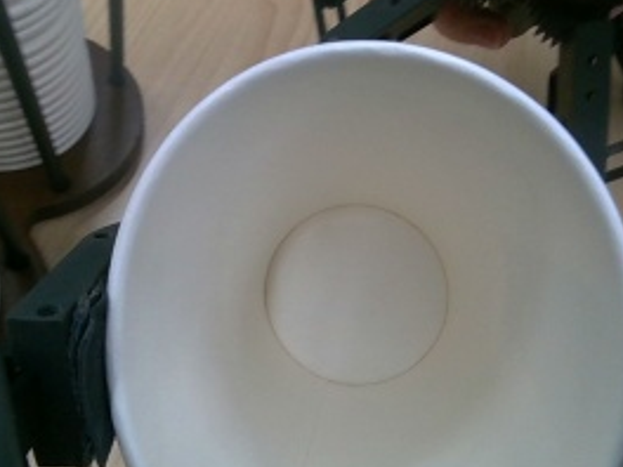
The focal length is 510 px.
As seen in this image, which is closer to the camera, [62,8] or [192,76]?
[62,8]

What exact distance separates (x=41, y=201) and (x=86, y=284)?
155 millimetres

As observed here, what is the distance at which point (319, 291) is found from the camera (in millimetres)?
124

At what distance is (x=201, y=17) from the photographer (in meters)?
0.296

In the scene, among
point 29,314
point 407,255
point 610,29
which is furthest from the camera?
point 610,29

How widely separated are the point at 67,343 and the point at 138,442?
1.7cm

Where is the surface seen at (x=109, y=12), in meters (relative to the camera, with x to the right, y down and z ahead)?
(-0.084, -0.092, 0.210)

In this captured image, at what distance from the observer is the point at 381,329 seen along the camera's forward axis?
121mm

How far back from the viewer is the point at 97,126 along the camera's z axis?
22.8 centimetres

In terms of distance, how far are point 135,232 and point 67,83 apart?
0.155 metres

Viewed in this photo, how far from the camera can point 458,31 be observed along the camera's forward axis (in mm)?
192

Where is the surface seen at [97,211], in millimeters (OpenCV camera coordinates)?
(-94, -10, 220)

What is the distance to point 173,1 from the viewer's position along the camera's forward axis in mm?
296

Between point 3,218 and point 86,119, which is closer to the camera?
point 3,218

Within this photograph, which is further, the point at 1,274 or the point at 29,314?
the point at 1,274

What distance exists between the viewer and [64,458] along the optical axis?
6.6cm

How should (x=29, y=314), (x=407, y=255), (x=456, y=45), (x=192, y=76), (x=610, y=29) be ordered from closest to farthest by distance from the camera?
(x=29, y=314) → (x=407, y=255) → (x=610, y=29) → (x=192, y=76) → (x=456, y=45)

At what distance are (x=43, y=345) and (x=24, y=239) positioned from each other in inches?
6.06

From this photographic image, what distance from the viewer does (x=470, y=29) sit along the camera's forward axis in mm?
189

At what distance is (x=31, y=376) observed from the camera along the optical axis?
0.063 meters

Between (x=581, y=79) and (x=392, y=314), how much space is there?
0.097 meters

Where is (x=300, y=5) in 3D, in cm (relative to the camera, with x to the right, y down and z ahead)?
(-0.7, -14.2, 32.3)
